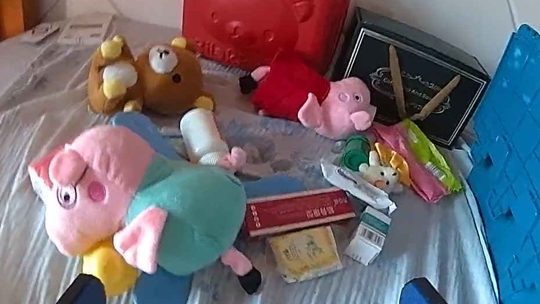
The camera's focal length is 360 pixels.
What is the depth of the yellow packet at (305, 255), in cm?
40.3
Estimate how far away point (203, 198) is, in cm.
29.7
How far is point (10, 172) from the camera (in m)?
0.39
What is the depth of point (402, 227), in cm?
45.8
